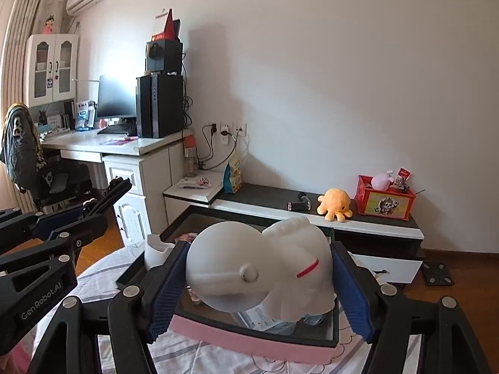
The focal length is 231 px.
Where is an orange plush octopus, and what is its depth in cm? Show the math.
Pixel: (334, 204)
Opposite edges: (319, 203), (350, 206)
Span in the image = √((350 − 319)² + (206 − 203)²) = 31 px
Real span ≈ 16.4 cm
Distance = focal length × real span ÷ span in the image = 231 × 16.4 ÷ 31 = 122.2 cm
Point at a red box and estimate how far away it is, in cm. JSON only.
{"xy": [385, 198], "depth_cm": 112.8}
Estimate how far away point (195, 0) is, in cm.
115.5
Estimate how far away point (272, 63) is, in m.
1.220
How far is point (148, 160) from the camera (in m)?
1.082
